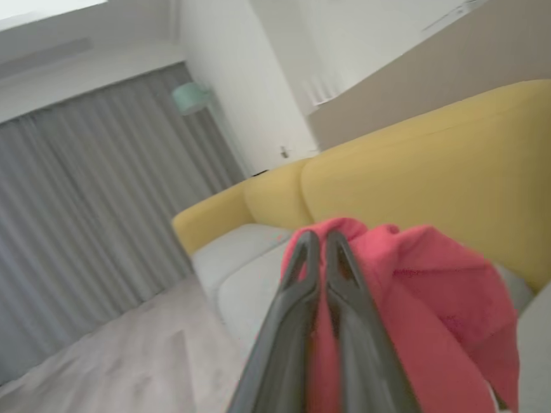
Input: Which one is deeper in the image, the point at (240, 279) or the point at (205, 153)?
A) the point at (205, 153)
B) the point at (240, 279)
Output: A) the point at (205, 153)
Input: Which one is deeper in the image, the point at (219, 31) or the point at (543, 160)?
A) the point at (543, 160)
B) the point at (219, 31)
Output: B) the point at (219, 31)
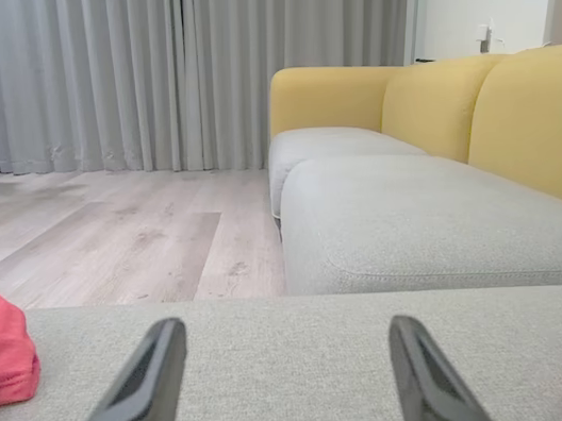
Input: Which one is deeper in the image, the point at (275, 44) or the point at (382, 296)?
A) the point at (275, 44)
B) the point at (382, 296)
Output: A) the point at (275, 44)
Input: Which one is deeper in the image, the point at (478, 49) or the point at (16, 134)?
A) the point at (478, 49)
B) the point at (16, 134)
Output: B) the point at (16, 134)
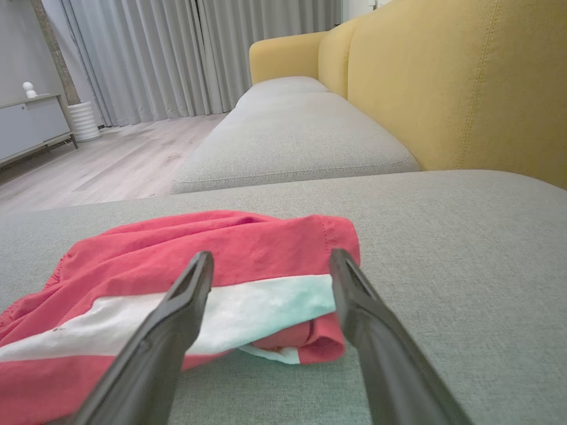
Input: Which one is deeper in the image, the point at (12, 199) or the point at (524, 163)?
A) the point at (524, 163)
B) the point at (12, 199)
Output: B) the point at (12, 199)
Input: Which one is deeper in the image, the point at (80, 332) or the point at (42, 115)?
A) the point at (80, 332)
B) the point at (42, 115)
Output: B) the point at (42, 115)
